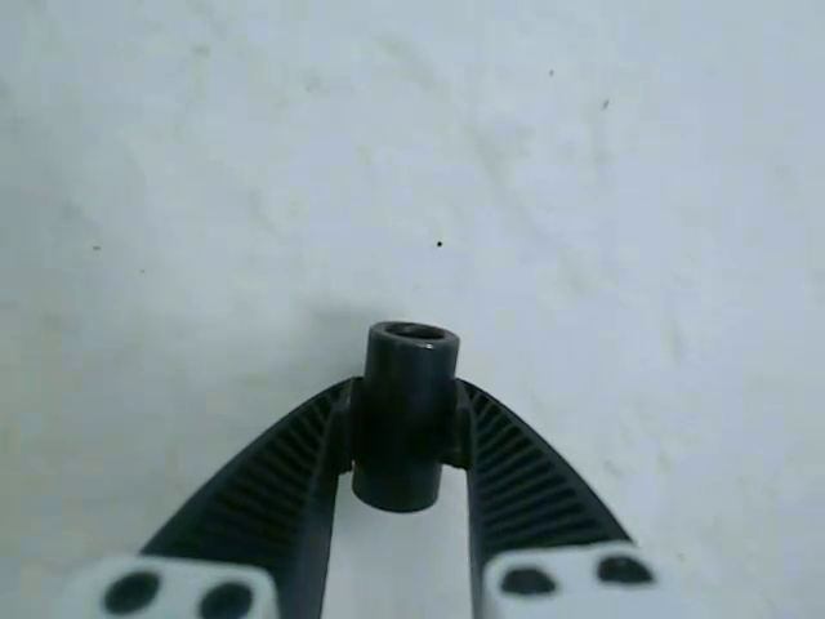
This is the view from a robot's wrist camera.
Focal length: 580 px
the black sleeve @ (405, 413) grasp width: 19 millimeters
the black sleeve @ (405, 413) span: 39 millimeters
